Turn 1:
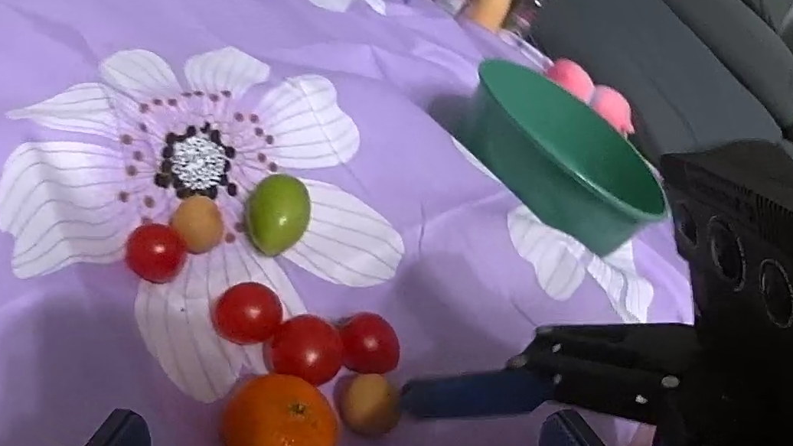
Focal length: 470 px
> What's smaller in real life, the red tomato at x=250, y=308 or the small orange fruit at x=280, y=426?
the red tomato
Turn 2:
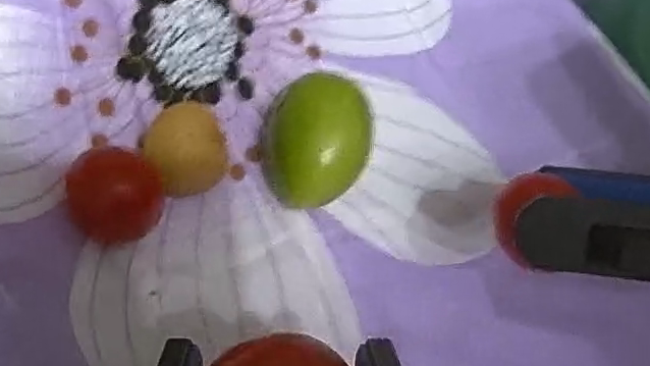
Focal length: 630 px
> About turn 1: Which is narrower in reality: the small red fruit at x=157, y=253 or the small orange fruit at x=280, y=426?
the small red fruit
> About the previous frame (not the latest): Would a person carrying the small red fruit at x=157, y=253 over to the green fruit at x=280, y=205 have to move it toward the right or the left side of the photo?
right
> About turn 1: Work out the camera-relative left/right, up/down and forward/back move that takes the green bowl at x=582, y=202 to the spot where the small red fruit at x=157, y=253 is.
left: 24.4 cm, then down: 4.1 cm, then back: 10.1 cm
